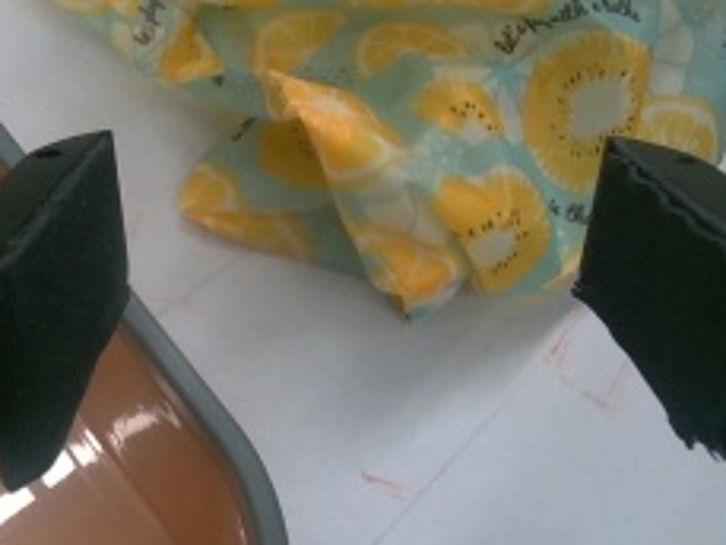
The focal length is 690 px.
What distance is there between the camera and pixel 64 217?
85 millimetres

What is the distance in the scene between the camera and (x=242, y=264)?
225 mm

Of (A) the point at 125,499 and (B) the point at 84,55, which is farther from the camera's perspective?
(B) the point at 84,55

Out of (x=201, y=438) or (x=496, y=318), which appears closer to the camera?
(x=201, y=438)

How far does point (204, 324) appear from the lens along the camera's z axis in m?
0.210

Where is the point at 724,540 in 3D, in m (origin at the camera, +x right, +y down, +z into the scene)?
(0.110, 0.082, 0.222)

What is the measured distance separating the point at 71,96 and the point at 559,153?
0.169m

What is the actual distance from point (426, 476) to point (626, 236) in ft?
0.413

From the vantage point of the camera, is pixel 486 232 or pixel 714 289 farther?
pixel 486 232

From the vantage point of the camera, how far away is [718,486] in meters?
0.230

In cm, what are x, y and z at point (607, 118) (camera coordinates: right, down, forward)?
(7.4, -4.7, 21.3)

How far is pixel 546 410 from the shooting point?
0.750 feet

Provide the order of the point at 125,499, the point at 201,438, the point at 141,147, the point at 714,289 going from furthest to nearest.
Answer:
1. the point at 141,147
2. the point at 125,499
3. the point at 201,438
4. the point at 714,289

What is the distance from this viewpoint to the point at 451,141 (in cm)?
20.2

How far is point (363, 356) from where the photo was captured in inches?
8.68

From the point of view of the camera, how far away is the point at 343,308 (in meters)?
0.227

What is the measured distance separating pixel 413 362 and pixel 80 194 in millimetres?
150

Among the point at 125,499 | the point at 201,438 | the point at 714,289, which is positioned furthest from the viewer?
the point at 125,499

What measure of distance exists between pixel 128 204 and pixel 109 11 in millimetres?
76

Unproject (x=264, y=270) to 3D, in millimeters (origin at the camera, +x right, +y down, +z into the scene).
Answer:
(-33, -1, 226)

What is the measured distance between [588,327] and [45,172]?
0.662 feet

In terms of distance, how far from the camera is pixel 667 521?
0.220m

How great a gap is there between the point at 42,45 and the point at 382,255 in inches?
6.08
